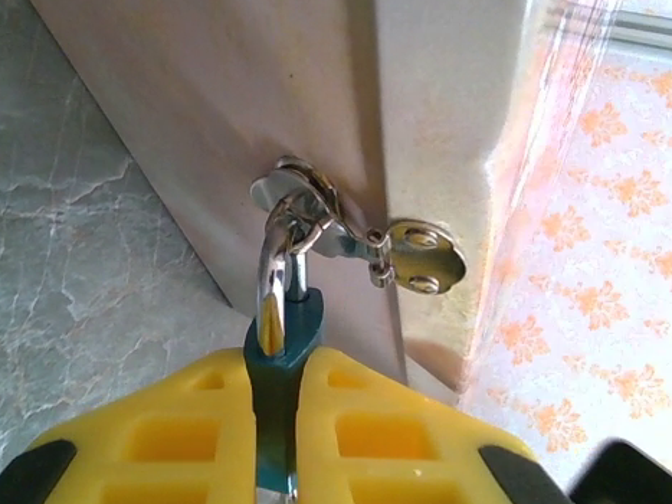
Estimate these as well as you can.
Figure out whether the hasp at x=390, y=249 lies left or right of the hand. Answer: Right.
Looking at this photo, what's the depth of the hasp at x=390, y=249? Answer: Roughly 0.086 meters.
Teleop question: on the wrist feed, do I drive up or down to aim at the hasp at x=390, y=249? Answer: Up.
